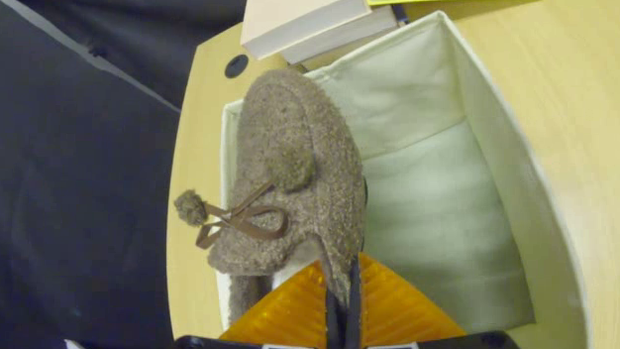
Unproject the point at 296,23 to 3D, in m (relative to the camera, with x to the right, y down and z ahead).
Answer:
(-0.019, -0.202, 0.343)

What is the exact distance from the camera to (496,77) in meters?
0.31

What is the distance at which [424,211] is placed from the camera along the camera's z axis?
307 mm

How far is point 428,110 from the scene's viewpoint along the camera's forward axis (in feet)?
0.91

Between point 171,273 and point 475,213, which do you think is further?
point 171,273

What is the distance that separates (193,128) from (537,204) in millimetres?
531

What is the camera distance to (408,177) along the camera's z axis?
32.5 cm

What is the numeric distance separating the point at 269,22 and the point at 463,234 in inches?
13.71

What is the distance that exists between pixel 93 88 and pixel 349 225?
84.7 centimetres

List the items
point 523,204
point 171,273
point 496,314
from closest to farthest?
1. point 523,204
2. point 496,314
3. point 171,273

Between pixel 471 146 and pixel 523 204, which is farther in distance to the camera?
pixel 471 146

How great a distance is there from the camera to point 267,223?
142mm

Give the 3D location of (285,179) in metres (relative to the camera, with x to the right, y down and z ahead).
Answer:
(-0.011, 0.003, 0.143)

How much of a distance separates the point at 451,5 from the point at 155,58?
739mm

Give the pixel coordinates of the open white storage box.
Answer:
(488, 165)

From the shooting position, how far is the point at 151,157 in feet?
2.74

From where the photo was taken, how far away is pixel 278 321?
3.86 inches

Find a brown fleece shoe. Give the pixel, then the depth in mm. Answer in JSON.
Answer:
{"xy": [290, 174], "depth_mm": 142}

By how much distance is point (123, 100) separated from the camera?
760 mm
